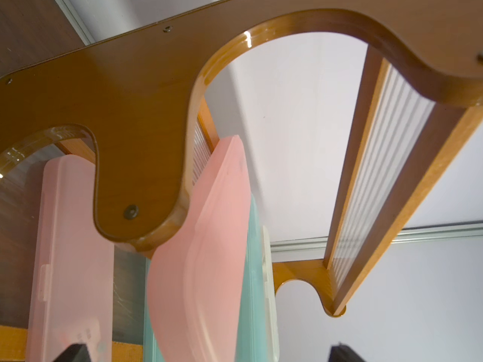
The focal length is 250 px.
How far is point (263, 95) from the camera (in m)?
0.420
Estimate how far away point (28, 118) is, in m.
0.158
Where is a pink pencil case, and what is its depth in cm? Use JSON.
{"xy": [72, 303], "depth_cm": 21.0}
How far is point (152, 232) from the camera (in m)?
0.097
